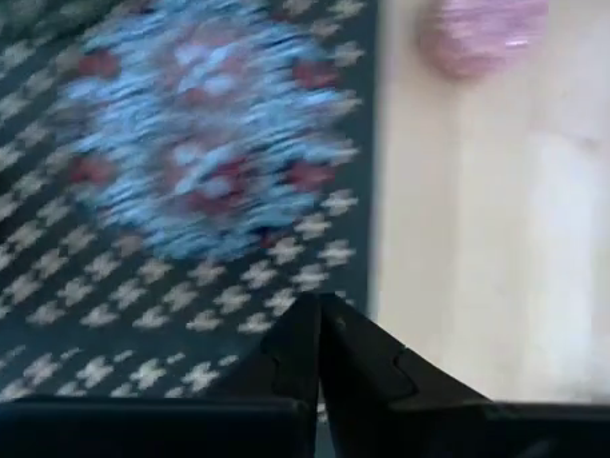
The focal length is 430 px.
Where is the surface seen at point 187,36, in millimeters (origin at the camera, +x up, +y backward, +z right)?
(61, -136, -38)

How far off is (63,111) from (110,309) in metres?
0.06

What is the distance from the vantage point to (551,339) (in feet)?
0.95

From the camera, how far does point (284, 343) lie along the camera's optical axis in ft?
0.25

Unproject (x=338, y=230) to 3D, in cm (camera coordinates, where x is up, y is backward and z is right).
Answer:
(0.0, -13.8, 1.0)

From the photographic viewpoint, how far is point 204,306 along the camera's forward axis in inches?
5.17

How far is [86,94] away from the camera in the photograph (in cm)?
13.1

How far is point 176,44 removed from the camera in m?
0.14

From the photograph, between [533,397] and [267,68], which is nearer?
[267,68]

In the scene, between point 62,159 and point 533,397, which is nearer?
point 62,159

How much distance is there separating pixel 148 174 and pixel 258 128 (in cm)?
3.7

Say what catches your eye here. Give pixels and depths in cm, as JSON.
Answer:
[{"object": "speckled holder", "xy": [204, 139], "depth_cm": 13.5}]

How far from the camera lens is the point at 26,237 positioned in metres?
0.13

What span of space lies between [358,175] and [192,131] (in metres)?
0.05

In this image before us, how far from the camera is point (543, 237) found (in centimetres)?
29.4

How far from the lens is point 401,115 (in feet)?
0.94

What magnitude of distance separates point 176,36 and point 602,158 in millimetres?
292
